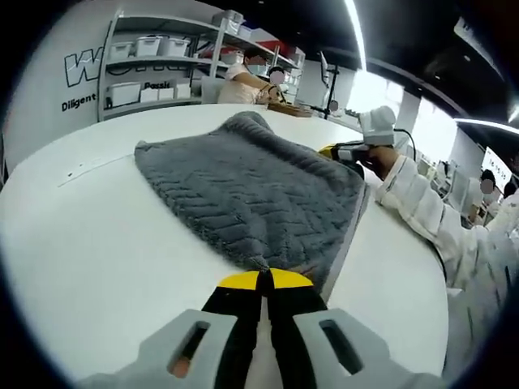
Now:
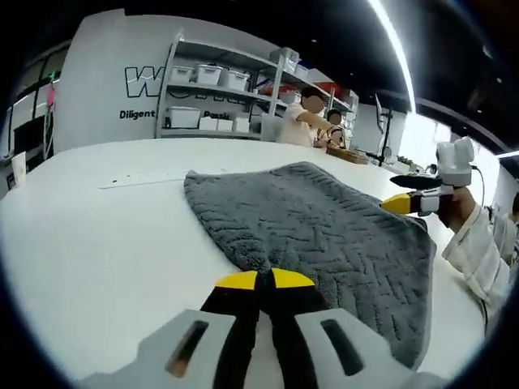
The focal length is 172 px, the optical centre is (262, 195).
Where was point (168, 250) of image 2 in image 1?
[129, 214]
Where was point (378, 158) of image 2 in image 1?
[323, 111]
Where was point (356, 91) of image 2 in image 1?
[302, 49]
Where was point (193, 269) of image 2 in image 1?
[151, 223]
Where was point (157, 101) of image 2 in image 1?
[97, 83]
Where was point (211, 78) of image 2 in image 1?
[150, 49]
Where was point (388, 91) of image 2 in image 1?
[338, 49]
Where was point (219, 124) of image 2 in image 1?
[160, 93]
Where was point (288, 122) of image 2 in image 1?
[228, 83]
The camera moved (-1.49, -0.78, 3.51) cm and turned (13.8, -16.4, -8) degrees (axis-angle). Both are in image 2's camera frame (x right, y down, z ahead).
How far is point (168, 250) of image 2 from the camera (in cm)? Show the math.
Match in image 1: (129, 214)
Lens distortion: too large to triangulate
Depth ≈ 13.0 cm
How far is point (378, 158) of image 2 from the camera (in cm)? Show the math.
Match in image 1: (323, 111)
Lens distortion: too large to triangulate
Depth ≈ 163.6 cm
